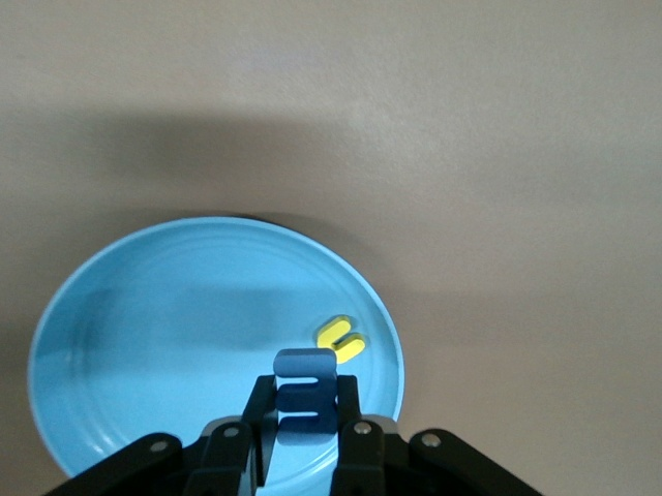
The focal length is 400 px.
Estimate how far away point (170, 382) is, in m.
0.234
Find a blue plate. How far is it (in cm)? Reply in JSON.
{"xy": [159, 335], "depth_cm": 22.6}
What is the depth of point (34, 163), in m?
0.199
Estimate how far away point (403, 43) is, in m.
0.202
